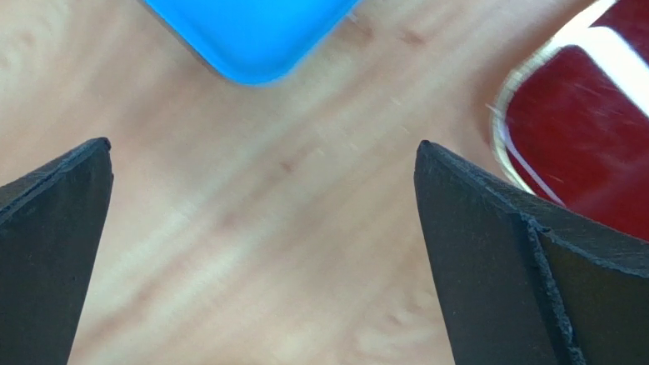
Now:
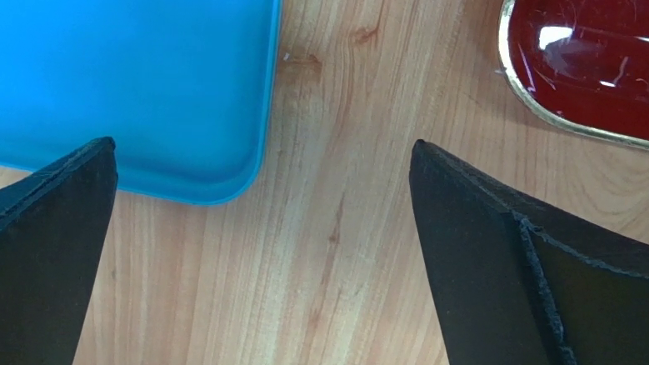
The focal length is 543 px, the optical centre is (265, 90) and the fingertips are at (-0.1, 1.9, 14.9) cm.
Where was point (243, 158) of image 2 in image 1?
[277, 63]
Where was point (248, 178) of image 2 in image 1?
[271, 80]
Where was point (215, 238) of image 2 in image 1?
[207, 103]
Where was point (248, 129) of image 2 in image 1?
[296, 42]
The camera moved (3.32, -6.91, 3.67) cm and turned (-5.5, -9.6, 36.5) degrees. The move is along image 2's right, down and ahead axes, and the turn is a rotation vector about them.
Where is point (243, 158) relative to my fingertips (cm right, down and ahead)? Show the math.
Same point in image 1: (277, 63)
Lens distortion: small
Corrected for the turn = (277, 63) rotated by (5.5, 9.6, -36.5) degrees = (328, -17)
Parallax in y = -17 − 158 = -175 px
Pixels from centre = -17 − 90 = -107 px
Depth = (focal length × move down − pixels from centre × move ahead) ÷ parallax = (543 × (-6.91) − (-107) × 3.67) ÷ (-175) = (-3752.13 − (-392.69)) ÷ (-175) = -3359.44 ÷ (-175) = 19.2 cm
Right of the camera = (x − centre x) × depth ÷ focal length = (243 − 265) × 19.2 ÷ 543 = -0.8 cm
Down from the camera = (y − centre y) × depth ÷ focal length = (158 − 90) × 19.2 ÷ 543 = 2.4 cm
From the fingertips = (right, down, depth) − fingertips = (-0.8, 2.4, 19.2) − (-0.1, 1.9, 14.9) = (-0.7, 0.5, 4.3) cm
Between the fingers? no
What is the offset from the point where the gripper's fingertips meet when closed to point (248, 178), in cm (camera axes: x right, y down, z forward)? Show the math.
Same point in image 1: (271, 80)
Lens distortion: small
Corrected for the turn = (271, 80) rotated by (5.5, 9.6, -36.5) degrees = (334, 0)
Parallax in y = 0 − 178 = -178 px
Pixels from centre = 0 − 90 = -90 px
Depth = (focal length × move down − pixels from centre × move ahead) ÷ parallax = (543 × (-6.91) − (-90) × 3.67) ÷ (-178) = (-3752.13 − (-330.3)) ÷ (-178) = -3421.83 ÷ (-178) = 19.2 cm
Right of the camera = (x − centre x) × depth ÷ focal length = (248 − 265) × 19.2 ÷ 543 = -0.6 cm
Down from the camera = (y − centre y) × depth ÷ focal length = (178 − 90) × 19.2 ÷ 543 = 3.1 cm
From the fingertips = (right, down, depth) − fingertips = (-0.6, 3.1, 19.2) − (-0.1, 1.9, 14.9) = (-0.5, 1.2, 4.3) cm
Between the fingers? no
